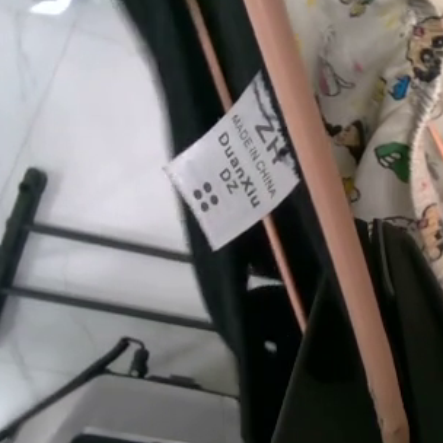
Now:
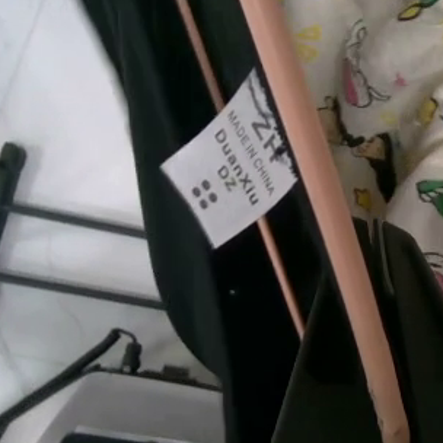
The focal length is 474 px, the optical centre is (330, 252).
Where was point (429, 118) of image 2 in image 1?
[381, 95]
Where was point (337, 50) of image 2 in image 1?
[314, 52]
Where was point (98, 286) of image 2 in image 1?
[110, 300]
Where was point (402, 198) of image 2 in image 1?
[366, 165]
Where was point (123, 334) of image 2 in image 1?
[131, 342]
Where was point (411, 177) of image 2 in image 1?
[370, 144]
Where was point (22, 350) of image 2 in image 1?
[36, 361]
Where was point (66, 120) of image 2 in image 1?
[84, 147]
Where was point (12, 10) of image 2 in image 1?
[39, 50]
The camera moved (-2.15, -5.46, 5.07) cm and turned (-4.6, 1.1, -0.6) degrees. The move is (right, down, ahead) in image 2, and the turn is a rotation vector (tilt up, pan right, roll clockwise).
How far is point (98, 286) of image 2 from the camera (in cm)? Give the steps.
Match in image 1: (110, 300)
Lens distortion: small
Without the rotation = (110, 300) rotated by (4.6, -1.1, 0.6) degrees = (100, 260)
Parallax in y = 260 - 286 = -26 px
Pixels from centre = 260 - 252 = 8 px
Depth = (focal length * move down - pixels from centre * move ahead) / parallax = (474 * (-5.46) - 8 * 5.07) / (-26) = (-2588.04 - 40.56) / (-26) = -2628.6 / (-26) = 101.1 cm
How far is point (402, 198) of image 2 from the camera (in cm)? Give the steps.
Match in image 1: (366, 165)
Lens distortion: small
Without the rotation = (366, 165) rotated by (4.6, -1.1, 0.6) degrees = (359, 125)
Parallax in y = 125 - 198 = -73 px
Pixels from centre = 125 - 252 = -127 px
Depth = (focal length * move down - pixels from centre * move ahead) / parallax = (474 * (-5.46) - (-127) * 5.07) / (-73) = (-2588.04 - (-643.89)) / (-73) = -1944.15 / (-73) = 26.6 cm
